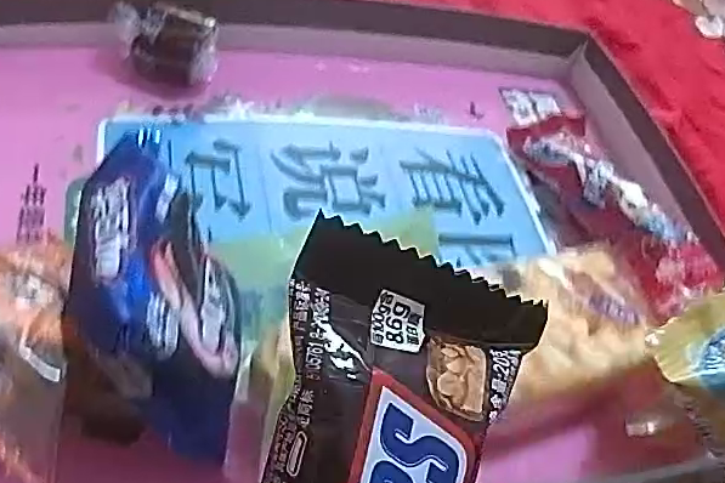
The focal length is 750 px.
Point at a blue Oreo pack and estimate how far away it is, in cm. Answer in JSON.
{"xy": [154, 307], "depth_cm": 16.5}
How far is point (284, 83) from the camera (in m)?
0.30
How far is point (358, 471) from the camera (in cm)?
10.0
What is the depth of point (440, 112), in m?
0.32
